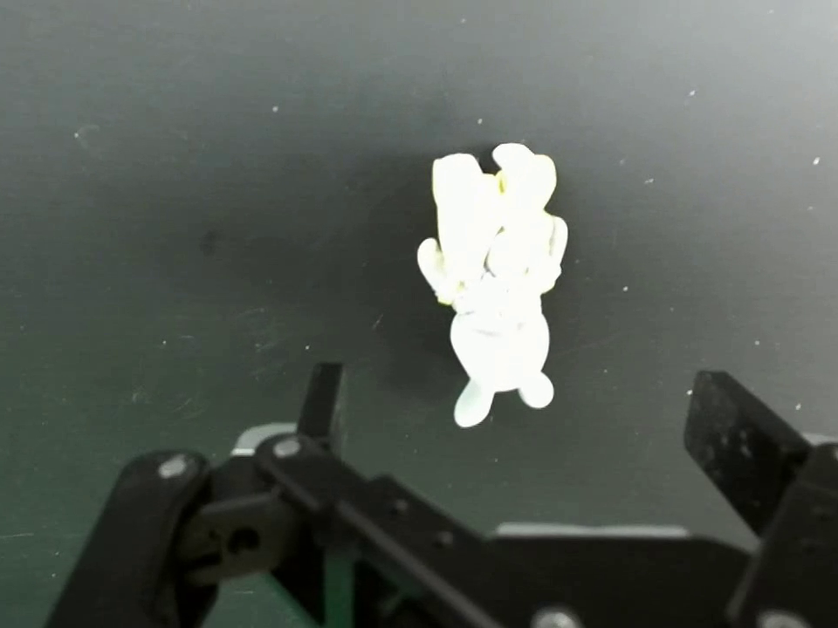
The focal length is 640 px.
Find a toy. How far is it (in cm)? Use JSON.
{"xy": [488, 264], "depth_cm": 20.1}
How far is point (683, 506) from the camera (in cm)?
28.2
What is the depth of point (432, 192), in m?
0.217
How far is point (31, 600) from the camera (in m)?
0.311
